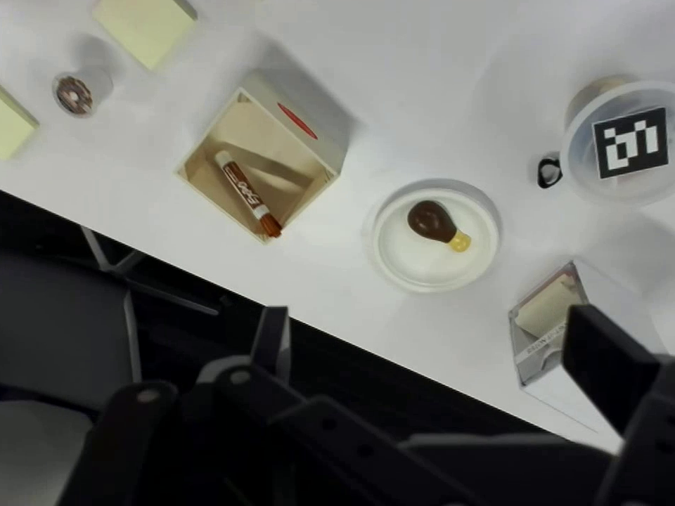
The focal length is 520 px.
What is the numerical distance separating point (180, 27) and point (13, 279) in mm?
866

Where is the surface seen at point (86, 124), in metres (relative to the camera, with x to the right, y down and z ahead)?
(-0.303, -0.155, 0.619)

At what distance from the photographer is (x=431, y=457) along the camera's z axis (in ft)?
0.29

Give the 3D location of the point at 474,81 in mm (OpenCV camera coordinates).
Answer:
(139, -174, 527)

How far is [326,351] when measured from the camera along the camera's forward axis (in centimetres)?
177.7

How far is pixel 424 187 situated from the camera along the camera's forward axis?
601 millimetres

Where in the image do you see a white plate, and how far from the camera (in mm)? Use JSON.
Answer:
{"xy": [423, 270], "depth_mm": 667}

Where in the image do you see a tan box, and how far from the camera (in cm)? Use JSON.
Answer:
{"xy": [265, 148], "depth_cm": 59.6}

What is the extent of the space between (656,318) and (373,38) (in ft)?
1.63

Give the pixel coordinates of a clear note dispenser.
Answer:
[545,327]

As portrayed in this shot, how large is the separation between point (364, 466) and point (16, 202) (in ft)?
6.06

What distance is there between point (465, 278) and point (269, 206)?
0.26 m

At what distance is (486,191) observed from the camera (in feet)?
1.95

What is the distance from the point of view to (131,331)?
1.17 m

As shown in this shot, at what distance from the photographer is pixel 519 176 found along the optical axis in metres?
0.58

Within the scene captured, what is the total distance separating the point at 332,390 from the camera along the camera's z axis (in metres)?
1.88

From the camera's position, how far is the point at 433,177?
0.59 meters

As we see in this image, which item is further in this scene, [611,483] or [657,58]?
[657,58]

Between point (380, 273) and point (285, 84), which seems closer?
point (285, 84)

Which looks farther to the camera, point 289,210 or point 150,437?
point 289,210
